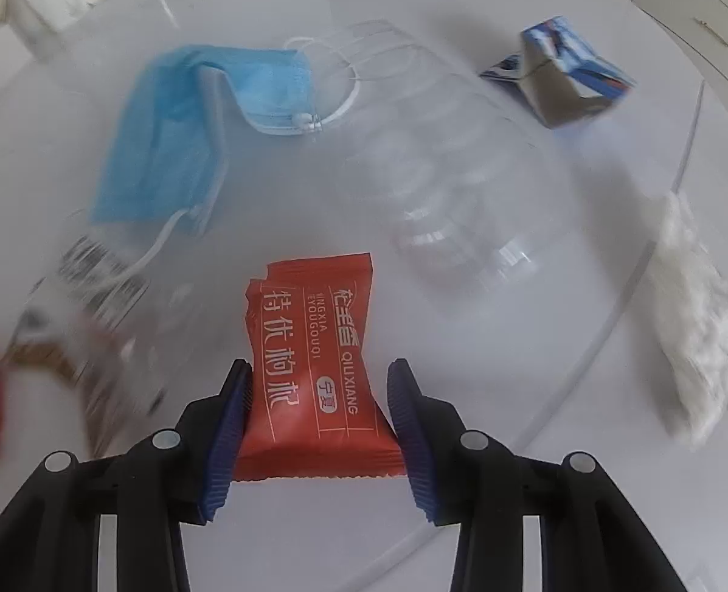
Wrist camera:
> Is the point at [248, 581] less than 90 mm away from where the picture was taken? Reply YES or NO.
NO
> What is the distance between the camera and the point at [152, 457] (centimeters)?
~6.5 cm
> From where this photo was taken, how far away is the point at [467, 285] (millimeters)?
~153 mm
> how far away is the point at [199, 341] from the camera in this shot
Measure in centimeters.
~15.2 cm
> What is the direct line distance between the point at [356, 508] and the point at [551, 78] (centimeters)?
~21.8 cm
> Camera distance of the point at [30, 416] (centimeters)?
~14.3 cm
